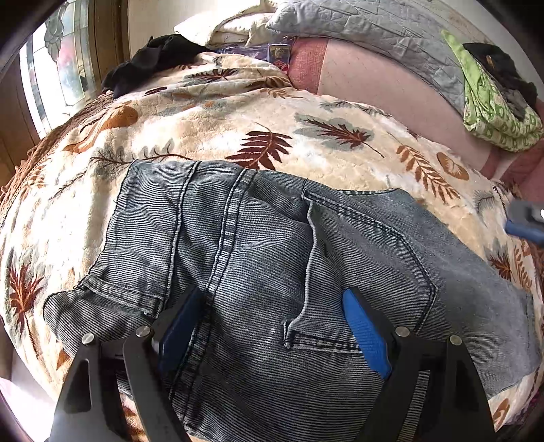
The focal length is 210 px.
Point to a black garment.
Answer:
(146, 64)

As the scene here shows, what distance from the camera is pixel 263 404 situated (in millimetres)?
75

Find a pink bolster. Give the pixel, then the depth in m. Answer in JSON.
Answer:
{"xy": [374, 71], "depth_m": 0.376}

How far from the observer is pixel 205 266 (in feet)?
0.36

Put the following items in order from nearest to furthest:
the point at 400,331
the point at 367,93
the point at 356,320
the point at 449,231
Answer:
the point at 400,331
the point at 356,320
the point at 449,231
the point at 367,93

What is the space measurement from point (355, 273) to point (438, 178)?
30.0cm

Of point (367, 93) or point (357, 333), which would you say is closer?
point (357, 333)

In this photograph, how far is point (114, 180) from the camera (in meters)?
0.18

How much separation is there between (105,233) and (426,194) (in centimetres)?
39.9

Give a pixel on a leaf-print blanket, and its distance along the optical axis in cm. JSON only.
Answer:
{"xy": [237, 129], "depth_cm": 25.7}

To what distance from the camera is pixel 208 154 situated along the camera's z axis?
0.719ft

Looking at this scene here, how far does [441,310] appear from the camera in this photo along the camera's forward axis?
12.1 centimetres

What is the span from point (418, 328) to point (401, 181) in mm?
212

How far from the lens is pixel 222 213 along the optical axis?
0.12 meters

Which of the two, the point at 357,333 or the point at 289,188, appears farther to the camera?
the point at 289,188

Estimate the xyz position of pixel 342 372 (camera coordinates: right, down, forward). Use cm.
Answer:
(3.9, 7.5, 9.0)

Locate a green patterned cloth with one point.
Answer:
(492, 112)

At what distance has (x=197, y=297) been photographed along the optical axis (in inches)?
3.78

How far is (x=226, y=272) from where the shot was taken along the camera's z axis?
0.348ft

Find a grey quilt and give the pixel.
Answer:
(357, 30)

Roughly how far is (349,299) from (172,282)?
0.10 metres

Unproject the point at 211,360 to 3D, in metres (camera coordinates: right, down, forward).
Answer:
(-0.030, 0.063, 0.087)

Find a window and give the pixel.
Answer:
[58,68]
